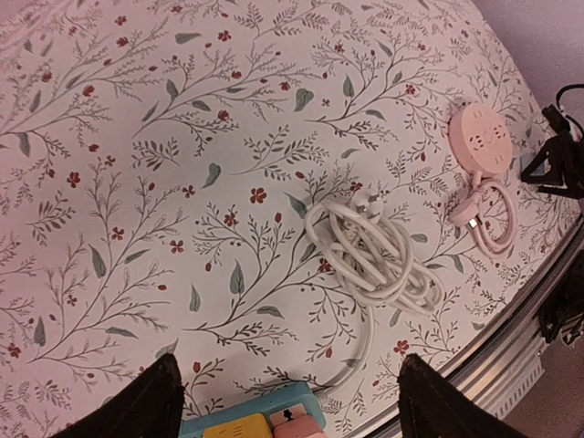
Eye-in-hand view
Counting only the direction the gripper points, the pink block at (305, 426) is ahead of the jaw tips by 0.068 metres.
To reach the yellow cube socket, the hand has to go left.
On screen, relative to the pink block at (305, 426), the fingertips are higher.
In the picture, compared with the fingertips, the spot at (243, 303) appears higher.
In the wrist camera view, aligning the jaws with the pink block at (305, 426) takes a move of 0.013 metres right and 0.177 metres down.
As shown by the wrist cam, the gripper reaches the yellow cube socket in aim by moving down.
